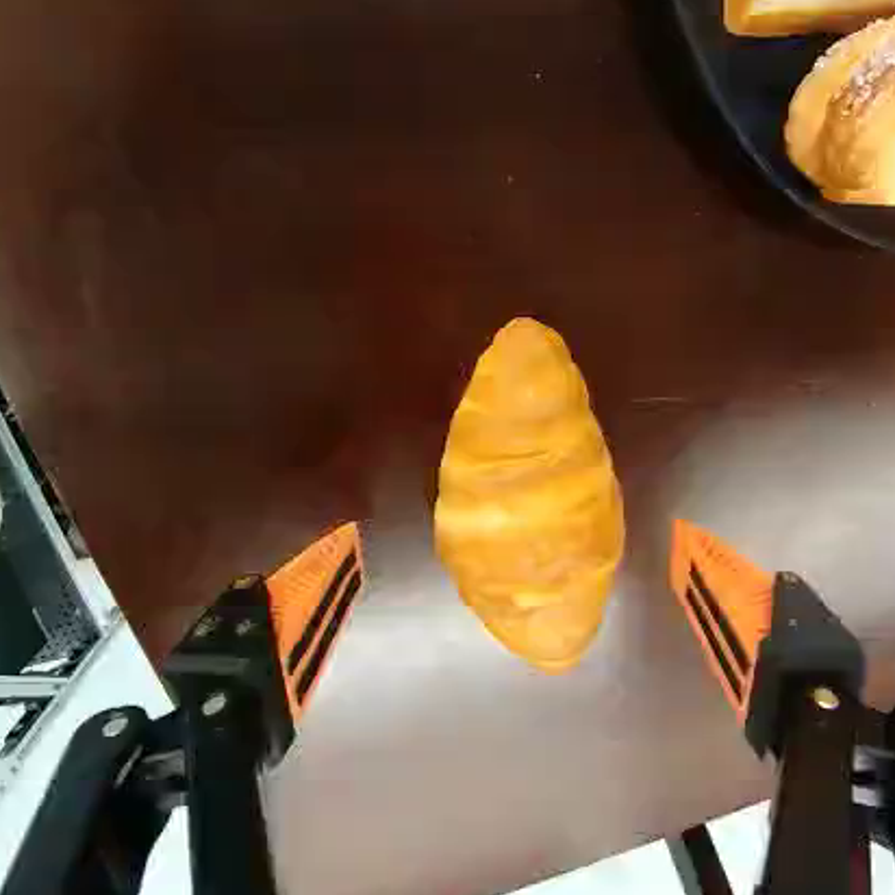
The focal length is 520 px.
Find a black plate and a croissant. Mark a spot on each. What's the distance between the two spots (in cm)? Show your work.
Black plate: pixel (750, 77), depth ≈ 17.3 cm
Croissant: pixel (528, 507), depth ≈ 16.7 cm
Offset across the image ≈ 16.2 cm
Depth offset = 17.3 − 16.7 = 0.6 cm
Total distance = √(offset across the image² + depth offset²) = √(16.2² + 0.6²) = 16.2 cm
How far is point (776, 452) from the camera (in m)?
0.229
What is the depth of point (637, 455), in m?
0.216
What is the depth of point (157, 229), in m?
0.161
